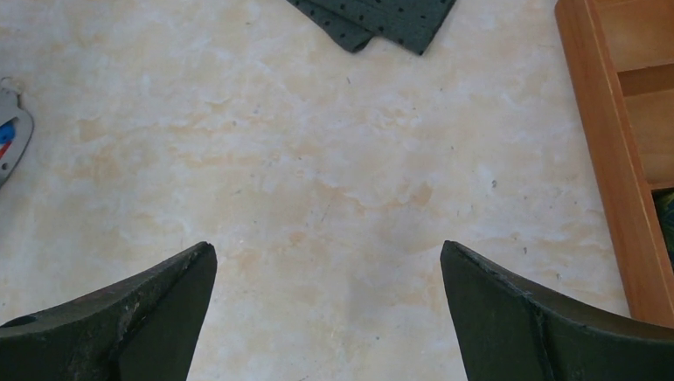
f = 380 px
Looking through the camera, the spot at x=379, y=354 is about 290 millimeters away.
From the viewpoint of this photo, the spot at x=391, y=58 is 347 millimeters away.
The vector from the spot at x=379, y=354 to the spot at x=506, y=188 has a length of 165 millimeters.
The distance separating the spot at x=74, y=293 and the spot at x=181, y=15 is roughly 305 millimeters.
